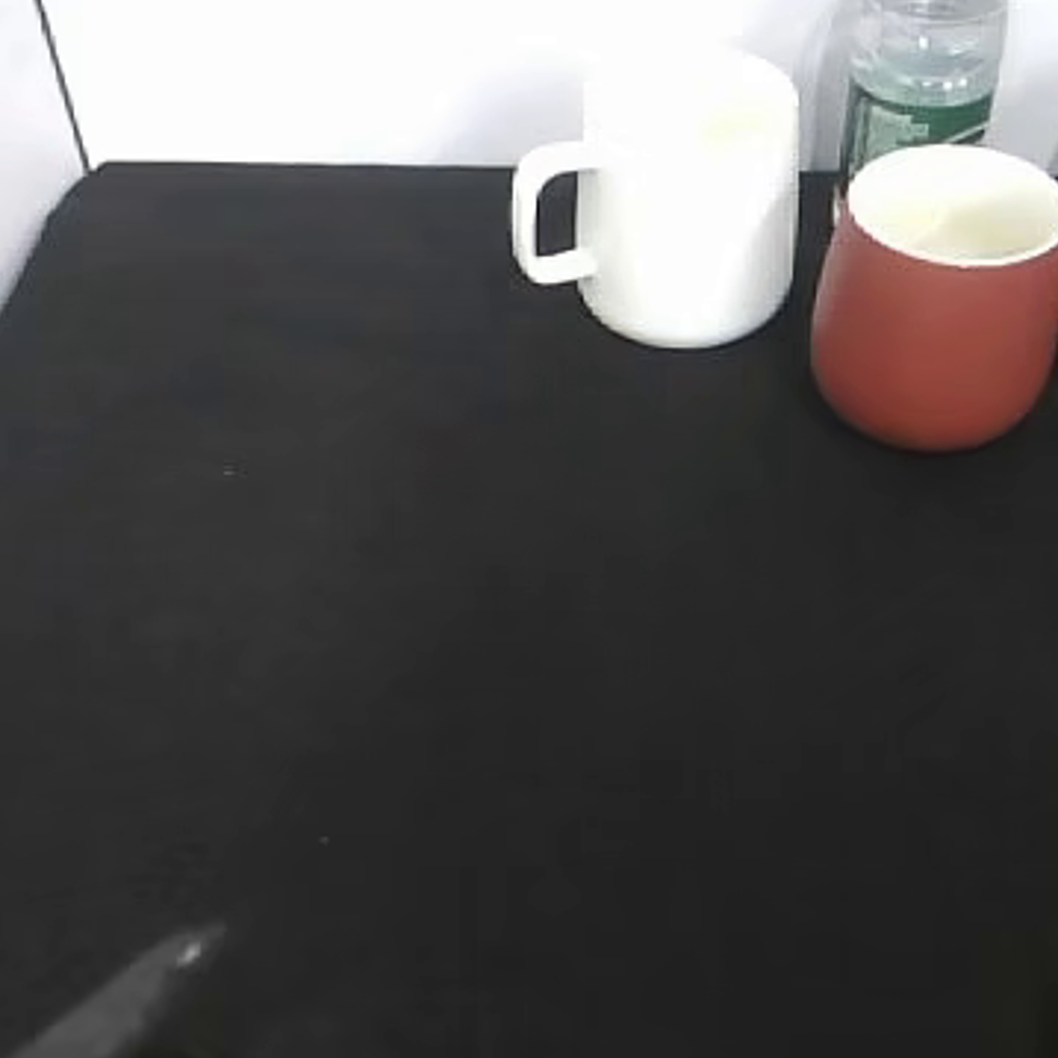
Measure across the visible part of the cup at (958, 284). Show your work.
True size ≈ 10.8 cm
Endpoints: (904, 447), (1002, 154)
Apparent size = √((1002 − 904)² + (447 − 154)²) = 309 px
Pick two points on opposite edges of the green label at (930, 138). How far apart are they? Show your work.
True size ≈ 5.0 cm
Endpoints: (847, 131), (976, 142)
Apparent size = √((976 − 847)² + (142 − 131)²) = 129 px
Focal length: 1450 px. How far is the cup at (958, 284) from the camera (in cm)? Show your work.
Depth = focal length × true size ÷ apparent size = 1450 × 10.8 ÷ 309 = 50.7 cm
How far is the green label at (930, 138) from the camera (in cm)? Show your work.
Depth = focal length × true size ÷ apparent size = 1450 × 5.0 ÷ 129 = 56.2 cm
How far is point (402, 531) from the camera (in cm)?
49.3
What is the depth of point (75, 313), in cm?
58.3
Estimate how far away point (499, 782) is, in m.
0.420
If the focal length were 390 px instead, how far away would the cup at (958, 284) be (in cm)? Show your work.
Depth = focal length × true size ÷ apparent size = 390 × 10.8 ÷ 309 = 13.6 cm
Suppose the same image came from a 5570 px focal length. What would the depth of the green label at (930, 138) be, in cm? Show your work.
Depth = focal length × true size ÷ apparent size = 5570 × 5.0 ÷ 129 = 215.9 cm
